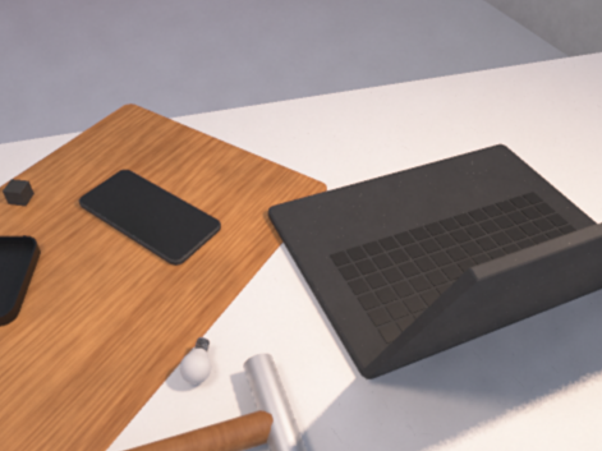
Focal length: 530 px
### Please determine how far apart the surface at (527, 422) and the surface at (414, 219) are. Answer in a sentence.
The distance from the surface at (527, 422) to the surface at (414, 219) is 9.0 in.

### distance from camera to the phone located at (151, 216)? Answer in a sentence.
The depth of the phone located at (151, 216) is 22.2 in.

### Distance from the surface at (506, 178) to the surface at (155, 125)? Answer in a sentence.
The direct distance between the surface at (155, 125) and the surface at (506, 178) works out to 17.6 in.

### Which is more close to camera, the surface at (594, 438) or the laptop located at (446, 230)? Answer in a sentence.
Checking the surface at (594, 438) against the laptop located at (446, 230), the one with less depth is the surface at (594, 438).

